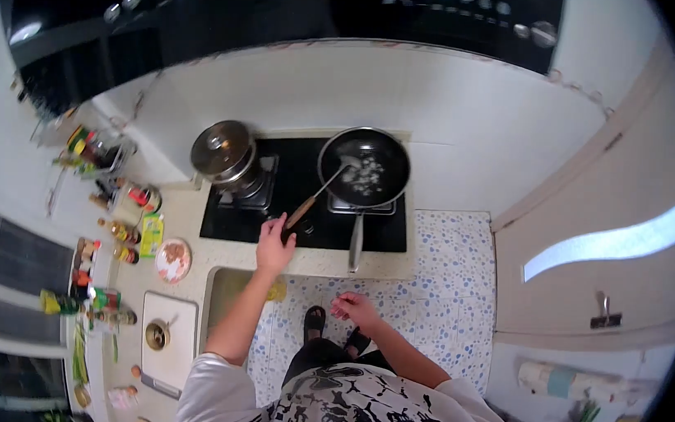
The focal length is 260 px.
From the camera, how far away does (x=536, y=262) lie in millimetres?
1129

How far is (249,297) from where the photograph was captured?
46.7cm

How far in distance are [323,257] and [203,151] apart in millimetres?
527

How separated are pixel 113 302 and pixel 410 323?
5.282 ft

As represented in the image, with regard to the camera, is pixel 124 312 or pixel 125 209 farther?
pixel 125 209

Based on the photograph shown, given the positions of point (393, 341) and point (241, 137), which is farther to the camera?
point (241, 137)

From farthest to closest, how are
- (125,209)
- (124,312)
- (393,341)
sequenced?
(125,209)
(124,312)
(393,341)

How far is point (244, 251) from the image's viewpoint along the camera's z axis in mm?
861

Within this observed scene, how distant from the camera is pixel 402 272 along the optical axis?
84.2cm

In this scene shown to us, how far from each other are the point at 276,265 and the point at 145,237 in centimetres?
76.9

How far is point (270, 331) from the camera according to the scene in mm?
1426

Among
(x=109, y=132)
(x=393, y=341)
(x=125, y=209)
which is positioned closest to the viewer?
(x=393, y=341)

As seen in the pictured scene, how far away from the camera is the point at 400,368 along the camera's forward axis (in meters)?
0.48

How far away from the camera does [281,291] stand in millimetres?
1523

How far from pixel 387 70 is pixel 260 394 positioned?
6.068 feet

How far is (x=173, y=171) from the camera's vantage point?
2.877 feet

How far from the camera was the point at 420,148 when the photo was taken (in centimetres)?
102.1

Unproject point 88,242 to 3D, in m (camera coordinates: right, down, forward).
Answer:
(-1.014, 0.143, 0.658)

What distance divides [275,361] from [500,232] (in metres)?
1.73

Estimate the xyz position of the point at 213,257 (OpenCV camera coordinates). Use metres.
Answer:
(-0.457, 0.176, 0.851)

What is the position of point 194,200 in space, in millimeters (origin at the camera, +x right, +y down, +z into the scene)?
(-590, -42, 931)

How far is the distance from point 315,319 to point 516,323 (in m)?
1.34
